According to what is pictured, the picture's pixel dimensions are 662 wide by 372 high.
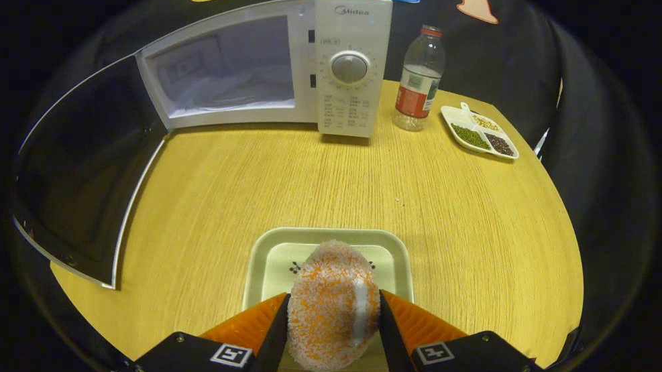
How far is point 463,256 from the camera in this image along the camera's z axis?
0.194m

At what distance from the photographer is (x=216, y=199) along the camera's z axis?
9.34 inches

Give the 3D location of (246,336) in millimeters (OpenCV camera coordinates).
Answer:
(-41, 80, 72)

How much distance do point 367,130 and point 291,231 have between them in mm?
187

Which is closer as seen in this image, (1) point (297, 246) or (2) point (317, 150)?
(1) point (297, 246)

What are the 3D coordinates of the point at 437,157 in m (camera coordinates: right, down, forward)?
(0.164, -0.053, 0.301)

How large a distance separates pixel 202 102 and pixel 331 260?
1.272 ft

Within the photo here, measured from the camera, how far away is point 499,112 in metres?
0.472

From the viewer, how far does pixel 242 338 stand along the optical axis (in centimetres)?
7.0

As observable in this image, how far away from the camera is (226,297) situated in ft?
0.525

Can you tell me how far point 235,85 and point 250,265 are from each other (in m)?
0.398

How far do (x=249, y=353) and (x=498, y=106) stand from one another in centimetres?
86.3

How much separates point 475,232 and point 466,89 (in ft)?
1.891

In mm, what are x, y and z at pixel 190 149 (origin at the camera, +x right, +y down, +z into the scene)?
(-237, -76, 303)

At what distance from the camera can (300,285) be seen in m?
0.107

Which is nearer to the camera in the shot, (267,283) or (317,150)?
(267,283)

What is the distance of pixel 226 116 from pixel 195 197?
0.164 m

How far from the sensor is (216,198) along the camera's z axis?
0.238 m

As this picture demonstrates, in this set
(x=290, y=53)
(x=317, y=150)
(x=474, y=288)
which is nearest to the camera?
(x=474, y=288)

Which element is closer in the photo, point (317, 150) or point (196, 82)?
point (317, 150)

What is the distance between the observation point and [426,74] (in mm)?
251

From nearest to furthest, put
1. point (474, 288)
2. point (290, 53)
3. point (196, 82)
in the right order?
point (474, 288), point (290, 53), point (196, 82)

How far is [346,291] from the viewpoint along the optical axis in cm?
10.2
